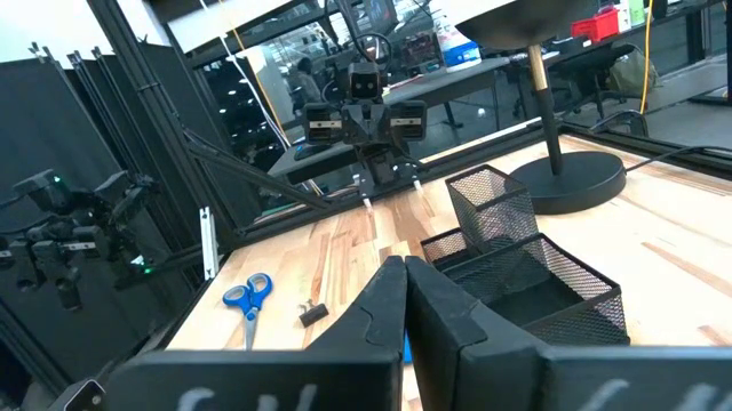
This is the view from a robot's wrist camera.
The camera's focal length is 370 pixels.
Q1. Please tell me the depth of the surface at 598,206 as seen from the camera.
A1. It's 455 mm away.

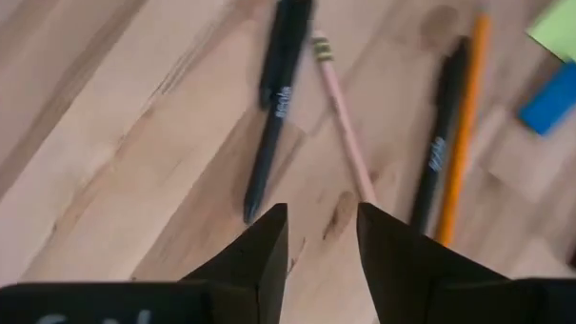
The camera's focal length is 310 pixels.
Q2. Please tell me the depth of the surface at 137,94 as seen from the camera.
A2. It's 186 mm away.

